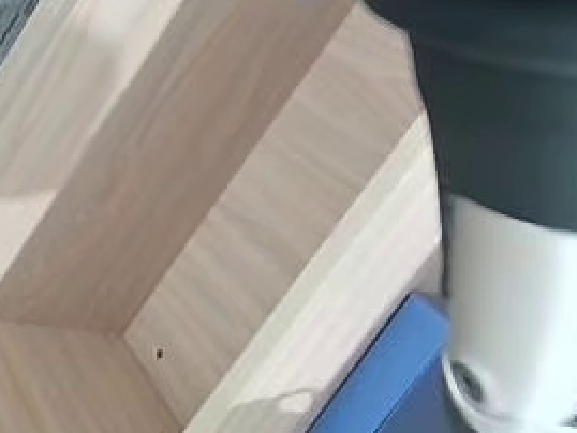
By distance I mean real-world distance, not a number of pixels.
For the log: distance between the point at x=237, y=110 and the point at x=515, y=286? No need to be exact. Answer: 70 cm
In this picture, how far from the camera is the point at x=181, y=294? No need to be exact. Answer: 82 cm
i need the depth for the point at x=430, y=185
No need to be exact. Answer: 40 cm
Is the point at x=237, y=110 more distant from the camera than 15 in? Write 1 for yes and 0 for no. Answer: 1
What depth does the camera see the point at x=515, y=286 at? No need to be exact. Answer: 7 cm
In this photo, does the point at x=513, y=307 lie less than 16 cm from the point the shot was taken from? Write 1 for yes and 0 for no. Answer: 1
